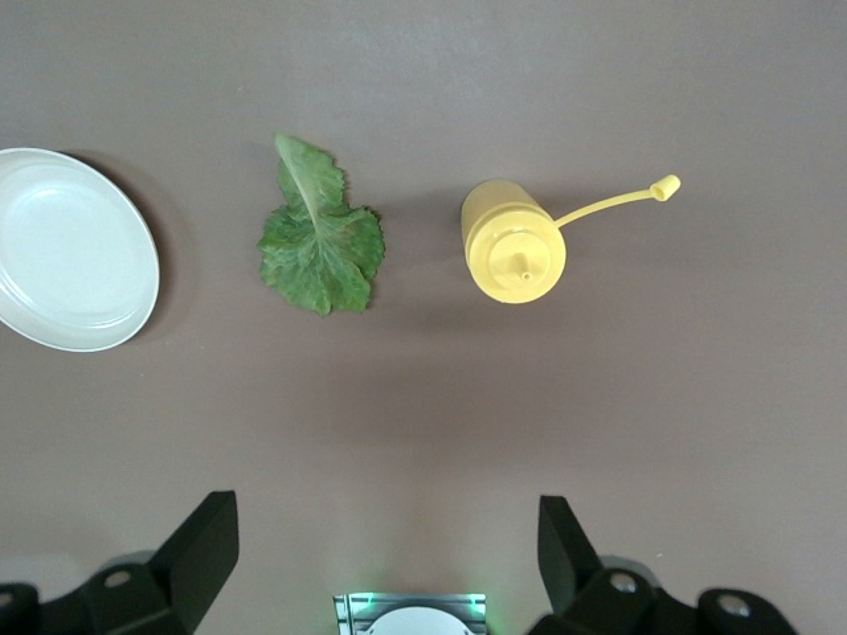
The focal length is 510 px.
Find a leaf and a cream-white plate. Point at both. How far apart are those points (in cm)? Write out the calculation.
Leaf: pixel (322, 248), depth ~ 47.5 cm
Cream-white plate: pixel (77, 250), depth ~ 50.2 cm
Difference in the image plane ~ 24.9 cm
Depth difference = 50.2 - 47.5 = 2.7 cm
Straight-line distance = sqrt(difference in the image plane**2 + depth difference**2) = sqrt(24.9**2 + 2.7**2) = 25.0 cm
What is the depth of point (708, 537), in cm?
60.3
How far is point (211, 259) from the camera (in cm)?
50.6
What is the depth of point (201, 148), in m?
0.466
